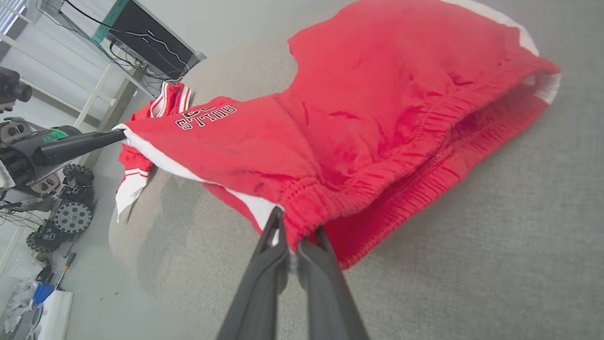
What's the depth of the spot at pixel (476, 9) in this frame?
23.9cm.
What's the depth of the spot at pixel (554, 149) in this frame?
16.5cm.
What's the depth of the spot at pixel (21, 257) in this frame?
146.5cm.
